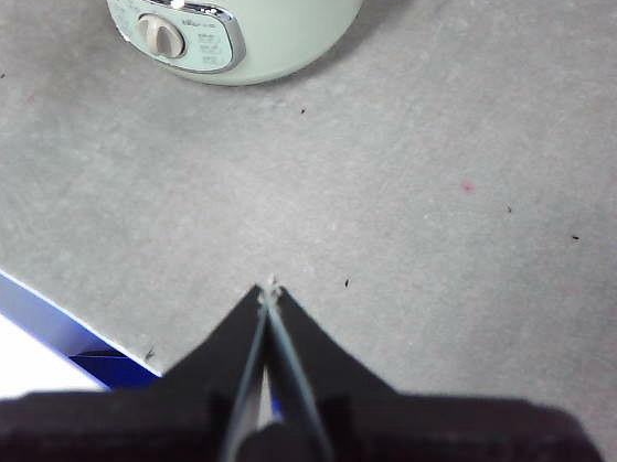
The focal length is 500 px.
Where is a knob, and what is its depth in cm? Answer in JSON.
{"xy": [161, 35], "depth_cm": 38.8}
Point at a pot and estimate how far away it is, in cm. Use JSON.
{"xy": [253, 24], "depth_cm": 38.1}
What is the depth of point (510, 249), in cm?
39.5
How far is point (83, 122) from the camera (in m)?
0.467
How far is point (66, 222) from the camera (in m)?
0.428
